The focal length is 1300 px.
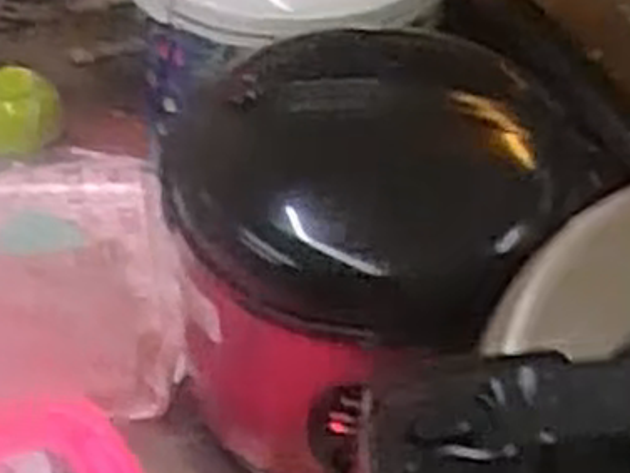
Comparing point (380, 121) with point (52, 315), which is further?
point (52, 315)

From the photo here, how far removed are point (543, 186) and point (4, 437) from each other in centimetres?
40.8

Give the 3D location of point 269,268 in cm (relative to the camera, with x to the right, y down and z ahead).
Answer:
(-2.7, 1.9, 76.1)

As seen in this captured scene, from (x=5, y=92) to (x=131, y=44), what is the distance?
15.5cm

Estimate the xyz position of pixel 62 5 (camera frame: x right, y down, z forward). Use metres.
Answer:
(-0.246, -0.225, 1.248)

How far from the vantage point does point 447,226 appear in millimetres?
774

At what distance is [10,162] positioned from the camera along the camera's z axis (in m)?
1.108

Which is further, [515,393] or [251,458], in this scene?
[251,458]

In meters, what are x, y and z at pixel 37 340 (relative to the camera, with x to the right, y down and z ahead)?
(-0.191, 0.071, 0.882)

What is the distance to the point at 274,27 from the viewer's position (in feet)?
3.025

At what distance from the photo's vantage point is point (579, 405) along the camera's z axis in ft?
1.444

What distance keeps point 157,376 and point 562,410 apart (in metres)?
0.489

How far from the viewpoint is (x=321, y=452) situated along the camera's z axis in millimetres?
834

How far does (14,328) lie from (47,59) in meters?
0.451

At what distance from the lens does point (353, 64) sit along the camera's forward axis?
2.665 feet

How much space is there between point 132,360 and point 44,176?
0.845ft

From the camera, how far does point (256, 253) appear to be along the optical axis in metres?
0.763

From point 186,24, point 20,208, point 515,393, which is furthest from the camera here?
point 20,208

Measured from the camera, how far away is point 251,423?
86.1 cm

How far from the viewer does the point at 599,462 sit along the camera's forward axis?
440 mm

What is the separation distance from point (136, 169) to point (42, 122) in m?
0.120

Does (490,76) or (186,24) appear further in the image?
(186,24)

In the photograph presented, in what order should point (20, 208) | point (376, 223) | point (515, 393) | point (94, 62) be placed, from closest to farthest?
point (515, 393), point (376, 223), point (20, 208), point (94, 62)
